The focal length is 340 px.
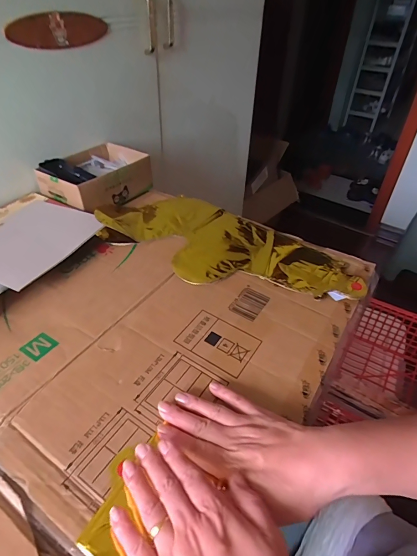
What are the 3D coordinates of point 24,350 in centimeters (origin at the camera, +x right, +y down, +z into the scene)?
(-21.9, 8.6, 40.4)

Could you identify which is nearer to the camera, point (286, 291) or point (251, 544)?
point (251, 544)

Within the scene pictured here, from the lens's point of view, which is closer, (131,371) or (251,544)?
(251,544)

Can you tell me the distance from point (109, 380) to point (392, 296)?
6.646ft

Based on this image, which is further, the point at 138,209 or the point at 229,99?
the point at 229,99

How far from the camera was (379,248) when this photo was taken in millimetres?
2381

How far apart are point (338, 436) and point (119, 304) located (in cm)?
29.9

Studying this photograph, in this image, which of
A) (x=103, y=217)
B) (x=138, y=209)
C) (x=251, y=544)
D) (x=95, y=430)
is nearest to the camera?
(x=251, y=544)

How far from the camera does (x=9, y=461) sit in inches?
12.23

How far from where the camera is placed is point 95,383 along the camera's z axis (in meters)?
0.37

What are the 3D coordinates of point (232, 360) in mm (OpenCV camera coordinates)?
(29, 98, 408)

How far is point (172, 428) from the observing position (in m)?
0.33

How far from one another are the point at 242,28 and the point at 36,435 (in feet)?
3.67

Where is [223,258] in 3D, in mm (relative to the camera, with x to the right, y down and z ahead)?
(24, -31, 547)

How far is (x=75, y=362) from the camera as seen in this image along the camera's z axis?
39.1 cm

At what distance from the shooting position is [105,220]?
577 millimetres

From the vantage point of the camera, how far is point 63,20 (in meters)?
0.58

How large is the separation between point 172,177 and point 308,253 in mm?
1066

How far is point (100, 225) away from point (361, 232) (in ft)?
7.09

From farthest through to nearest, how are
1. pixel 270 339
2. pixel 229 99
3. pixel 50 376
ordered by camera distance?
pixel 229 99
pixel 270 339
pixel 50 376

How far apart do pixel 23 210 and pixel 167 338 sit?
14.96 inches

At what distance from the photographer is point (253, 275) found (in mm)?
525

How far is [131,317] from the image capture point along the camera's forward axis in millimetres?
445
